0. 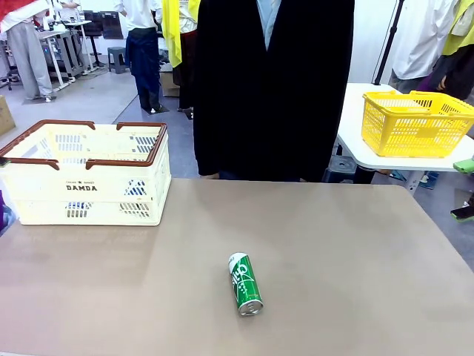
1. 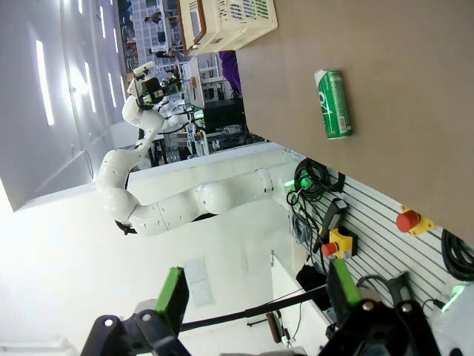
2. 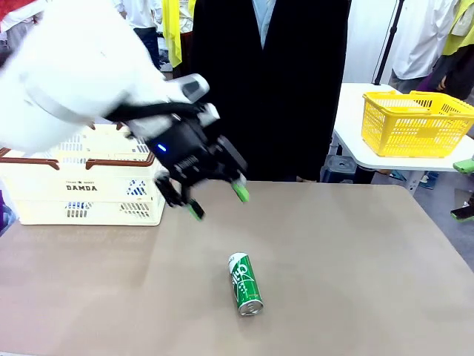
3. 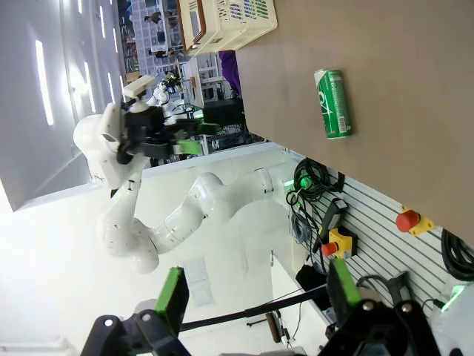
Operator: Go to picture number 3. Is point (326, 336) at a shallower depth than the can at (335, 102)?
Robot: No.
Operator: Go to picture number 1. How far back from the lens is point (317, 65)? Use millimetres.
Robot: 534 mm.
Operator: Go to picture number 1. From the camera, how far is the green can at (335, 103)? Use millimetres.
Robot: 445 mm.
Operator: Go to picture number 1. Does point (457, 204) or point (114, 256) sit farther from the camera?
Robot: Point (114, 256).
